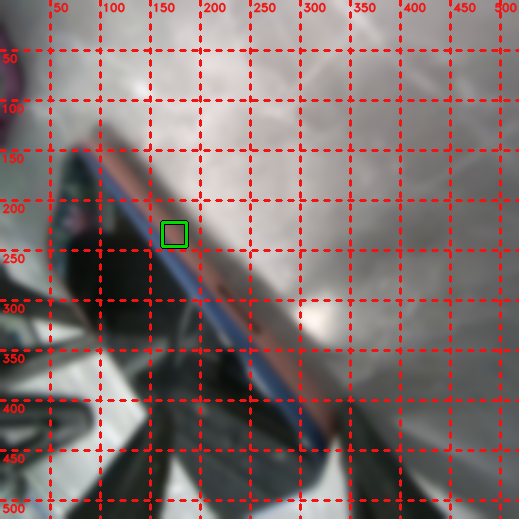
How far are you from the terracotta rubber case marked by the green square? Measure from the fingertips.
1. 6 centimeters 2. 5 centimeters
1
